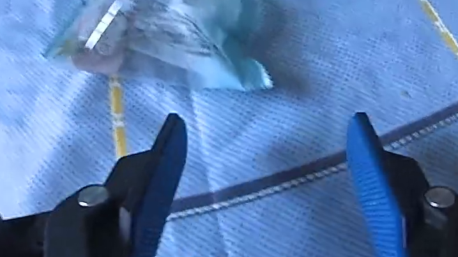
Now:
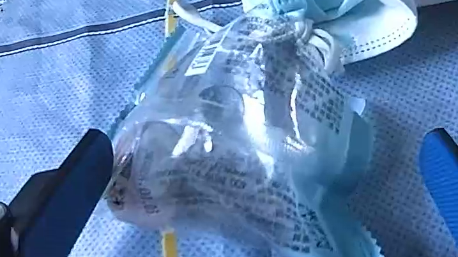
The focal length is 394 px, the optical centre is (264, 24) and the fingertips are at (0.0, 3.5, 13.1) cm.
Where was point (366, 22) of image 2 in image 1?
out of view
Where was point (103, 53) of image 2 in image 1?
out of view
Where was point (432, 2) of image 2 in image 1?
out of view
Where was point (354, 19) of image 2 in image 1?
out of view
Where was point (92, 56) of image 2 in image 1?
out of view
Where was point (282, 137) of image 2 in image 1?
[193, 0]
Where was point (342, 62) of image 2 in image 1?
out of view
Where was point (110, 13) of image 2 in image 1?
out of view
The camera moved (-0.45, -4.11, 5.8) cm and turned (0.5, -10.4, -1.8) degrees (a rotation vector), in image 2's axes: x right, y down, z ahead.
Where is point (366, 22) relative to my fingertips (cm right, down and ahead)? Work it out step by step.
In image 1: out of view, so can't triangulate
Depth ≈ 13.8 cm
Right of the camera = (x - centre x) × depth / focal length = (366 - 264) × 13.8 / 394 = 3.6 cm
Down from the camera = (y - centre y) × depth / focal length = (22 - 24) × 13.8 / 394 = -0.1 cm
From the fingertips = (right, down, depth) - fingertips = (3.6, -0.1, 13.8) - (0.0, 3.5, 13.1) = (3.6, -3.6, 0.7) cm
Would the fingertips close on that exact spot? no
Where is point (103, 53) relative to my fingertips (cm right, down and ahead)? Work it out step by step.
In image 1: out of view, so can't triangulate
Depth ≈ 17.1 cm
Right of the camera ≈ -7.5 cm
Down from the camera ≈ 1.3 cm
From the fingertips = (right, down, depth) - fingertips = (-7.5, 1.3, 17.1) - (0.0, 3.5, 13.1) = (-7.5, -2.2, 4.0) cm
Would the fingertips close on that exact spot? no
